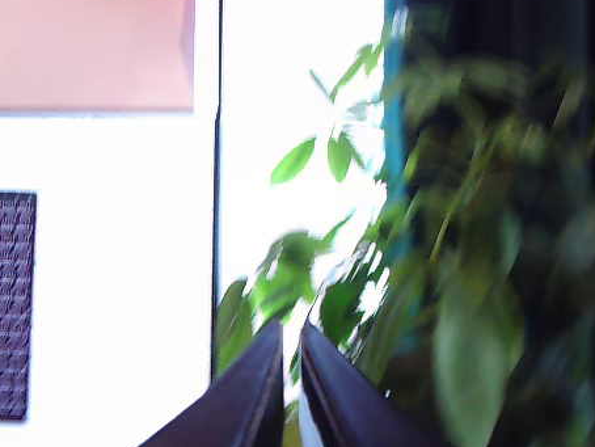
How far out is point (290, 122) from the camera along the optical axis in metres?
0.623

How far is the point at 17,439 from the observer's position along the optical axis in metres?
0.508

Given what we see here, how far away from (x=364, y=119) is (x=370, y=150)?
0.032m

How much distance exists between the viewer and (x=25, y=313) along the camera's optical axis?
0.507 metres

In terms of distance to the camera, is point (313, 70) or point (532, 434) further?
point (313, 70)

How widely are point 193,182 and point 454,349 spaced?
0.289m

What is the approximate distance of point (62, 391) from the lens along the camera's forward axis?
0.506 metres

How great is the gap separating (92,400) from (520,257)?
0.402 m

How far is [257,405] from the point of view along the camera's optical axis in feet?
0.305

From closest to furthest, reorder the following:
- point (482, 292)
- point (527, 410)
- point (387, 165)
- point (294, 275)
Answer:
point (482, 292) → point (527, 410) → point (294, 275) → point (387, 165)

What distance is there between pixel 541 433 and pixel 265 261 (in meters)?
0.266

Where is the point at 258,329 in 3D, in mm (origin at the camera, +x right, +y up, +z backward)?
(-37, -102, -575)

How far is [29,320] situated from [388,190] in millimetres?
366

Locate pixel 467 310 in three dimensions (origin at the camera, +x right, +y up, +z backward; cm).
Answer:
(8.7, -4.5, -31.1)

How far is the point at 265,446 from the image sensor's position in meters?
0.099

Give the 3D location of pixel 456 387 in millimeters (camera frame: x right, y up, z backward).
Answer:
(74, -76, -283)

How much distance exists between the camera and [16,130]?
513 mm

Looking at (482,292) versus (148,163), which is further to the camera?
(148,163)

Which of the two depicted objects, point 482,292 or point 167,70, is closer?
point 482,292

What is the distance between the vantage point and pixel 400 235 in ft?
1.980

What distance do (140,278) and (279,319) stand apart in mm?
153

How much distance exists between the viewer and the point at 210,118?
1.711ft

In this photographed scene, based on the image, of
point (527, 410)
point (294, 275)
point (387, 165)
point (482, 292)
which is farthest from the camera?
point (387, 165)
